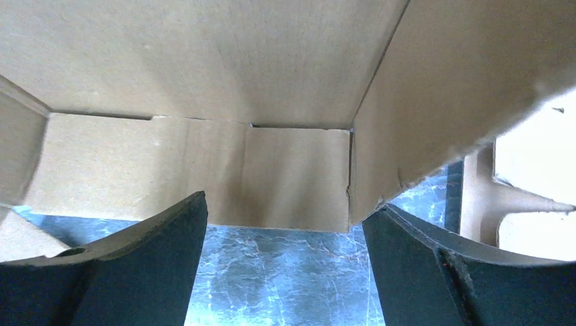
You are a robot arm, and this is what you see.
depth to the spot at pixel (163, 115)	0.163 m
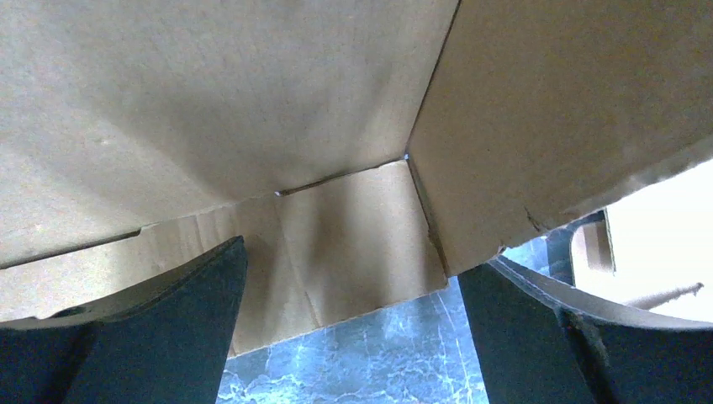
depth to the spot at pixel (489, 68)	0.080 m
